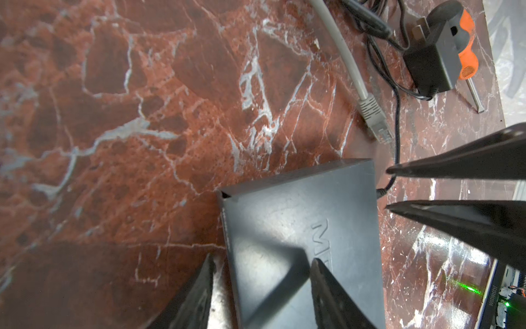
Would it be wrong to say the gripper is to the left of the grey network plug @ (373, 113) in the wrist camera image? no
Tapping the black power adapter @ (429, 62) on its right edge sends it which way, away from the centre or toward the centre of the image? toward the centre
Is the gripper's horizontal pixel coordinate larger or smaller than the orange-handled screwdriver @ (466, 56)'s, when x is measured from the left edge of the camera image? smaller
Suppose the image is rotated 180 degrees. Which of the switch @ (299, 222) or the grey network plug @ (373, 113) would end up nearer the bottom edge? the grey network plug
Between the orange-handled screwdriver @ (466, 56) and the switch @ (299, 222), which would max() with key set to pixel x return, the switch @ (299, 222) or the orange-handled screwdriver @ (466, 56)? the orange-handled screwdriver
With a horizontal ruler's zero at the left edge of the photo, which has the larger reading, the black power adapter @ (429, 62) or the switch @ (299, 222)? the black power adapter
